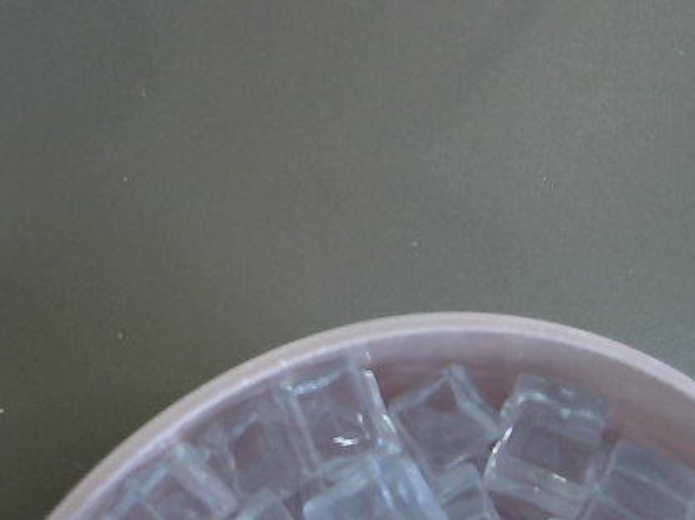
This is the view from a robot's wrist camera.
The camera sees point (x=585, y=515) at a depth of eighteen centimetres.
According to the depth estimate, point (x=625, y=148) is twenty-eight centimetres from the camera.
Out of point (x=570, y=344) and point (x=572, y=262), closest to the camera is point (x=570, y=344).
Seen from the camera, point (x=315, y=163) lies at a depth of twenty-five centimetres.
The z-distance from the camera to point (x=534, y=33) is twenty-eight centimetres.
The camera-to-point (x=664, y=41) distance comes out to twenty-nine centimetres.
